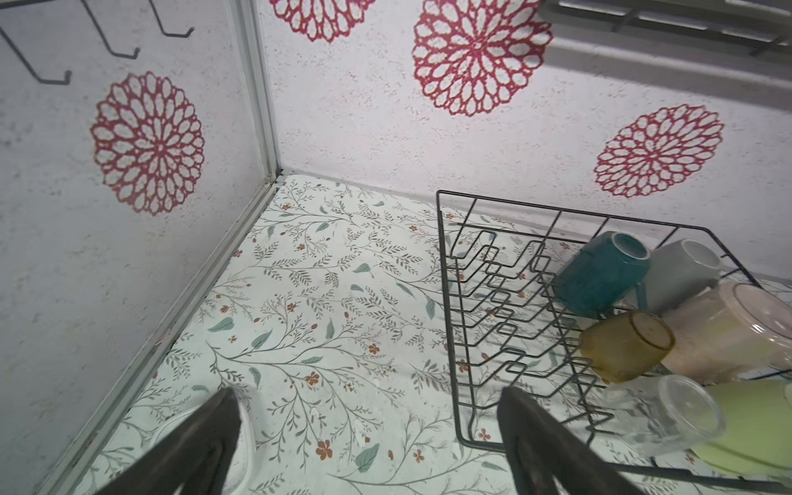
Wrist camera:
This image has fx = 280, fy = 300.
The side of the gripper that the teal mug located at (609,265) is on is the right.
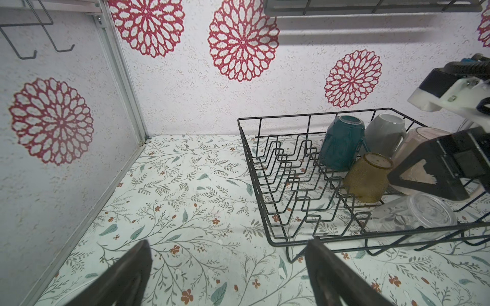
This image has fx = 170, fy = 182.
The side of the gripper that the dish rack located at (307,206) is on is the right.
